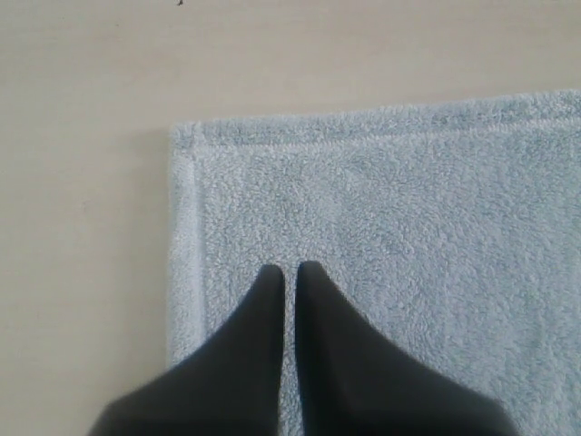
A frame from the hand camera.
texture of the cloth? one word Fuzzy
What is the distance between the towel located at x=263, y=209 and the point at x=193, y=209, measured point to point? A rough figure will do. 0.04 metres
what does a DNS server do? Translates domain names into IP addresses
Report the depth value at the towel located at x=263, y=209. A rough figure will do. 0.25 metres
Next: the point at x=294, y=119 or the point at x=460, y=259, which is closer to the camera? the point at x=460, y=259
Estimate the distance from the camera to the point at x=422, y=125. A rough figure will do. 0.26 metres
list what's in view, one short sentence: A light blue towel, a beige tabletop-like surface and two dark gripper fingers.
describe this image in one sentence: A pale blue cloth lies flat on a light wooden-looking surface, with two dark gripper fingers reaching in from the bottom.
